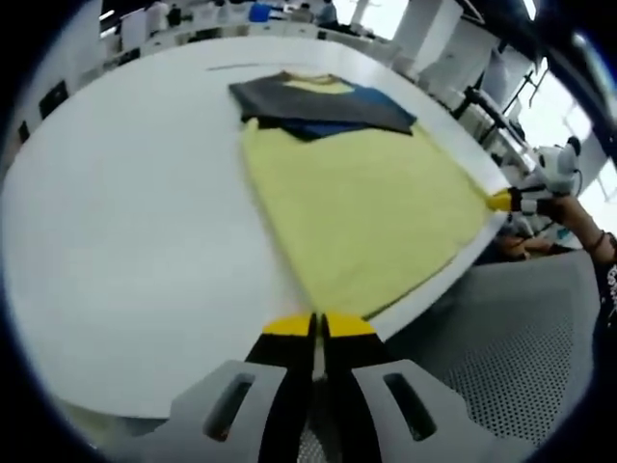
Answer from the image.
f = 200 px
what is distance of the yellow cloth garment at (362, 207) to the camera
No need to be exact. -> Around 18 centimetres.
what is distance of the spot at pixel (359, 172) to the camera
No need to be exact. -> Around 22 centimetres.
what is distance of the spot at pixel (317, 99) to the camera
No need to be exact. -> Around 28 centimetres.
